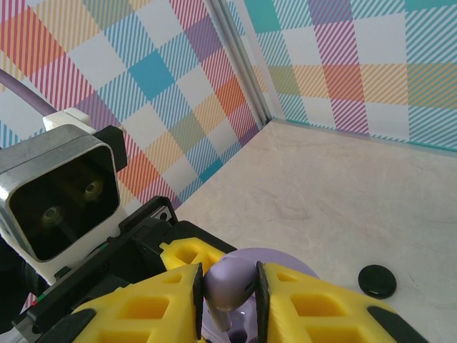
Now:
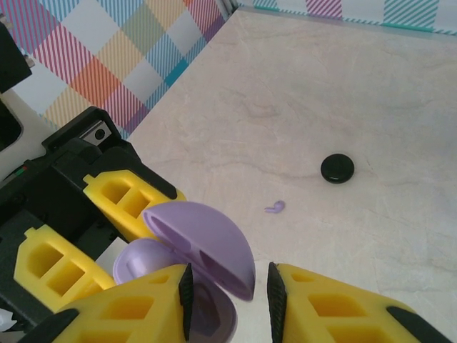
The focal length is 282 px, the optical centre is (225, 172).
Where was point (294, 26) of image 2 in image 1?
[324, 138]
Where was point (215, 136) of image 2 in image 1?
[245, 233]
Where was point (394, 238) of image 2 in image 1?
out of view
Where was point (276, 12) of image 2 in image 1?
[307, 125]
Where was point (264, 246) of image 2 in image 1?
out of view
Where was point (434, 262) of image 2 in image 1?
out of view
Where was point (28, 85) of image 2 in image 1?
hidden
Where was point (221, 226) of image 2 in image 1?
moved
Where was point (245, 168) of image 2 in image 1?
hidden
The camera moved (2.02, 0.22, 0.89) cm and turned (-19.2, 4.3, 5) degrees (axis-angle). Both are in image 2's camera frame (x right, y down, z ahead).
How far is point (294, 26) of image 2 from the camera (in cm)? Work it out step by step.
Match in image 1: (324, 138)
Lens distortion: small
With the camera's turn undone = (324, 138) rotated by (19.2, -4.3, -5) degrees = (302, 27)
Parallax in x = 302 - 294 = 8 px, too small to triangulate
Depth ≈ 63.9 cm
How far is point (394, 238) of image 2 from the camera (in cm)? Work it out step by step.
Match in image 1: out of view, so can't triangulate
Depth ≈ 37.3 cm
